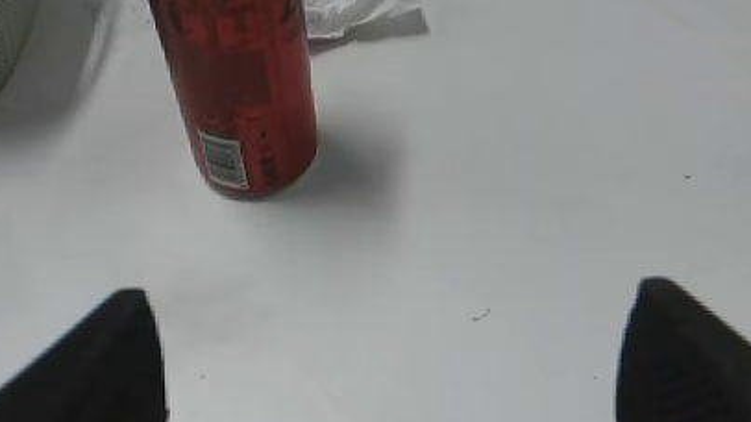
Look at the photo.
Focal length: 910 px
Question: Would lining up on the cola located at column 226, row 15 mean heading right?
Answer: no

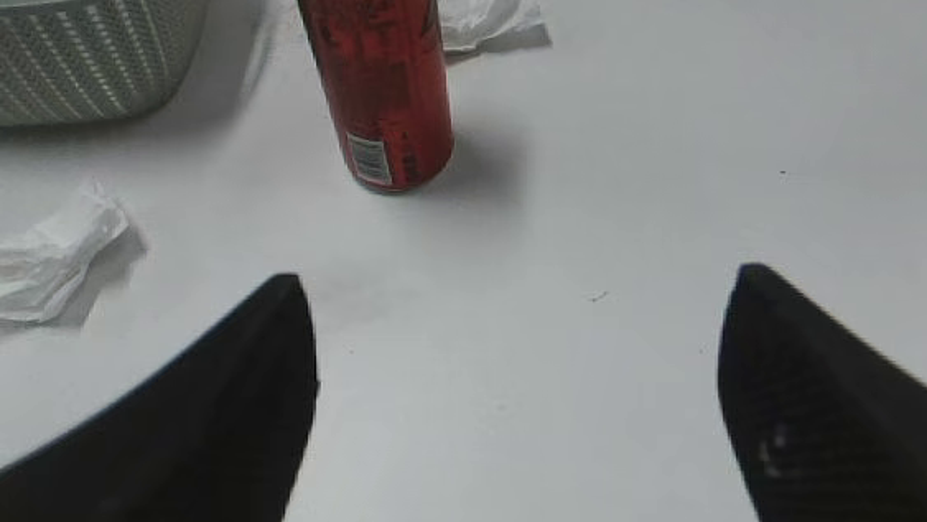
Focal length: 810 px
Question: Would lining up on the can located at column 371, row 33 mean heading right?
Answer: no

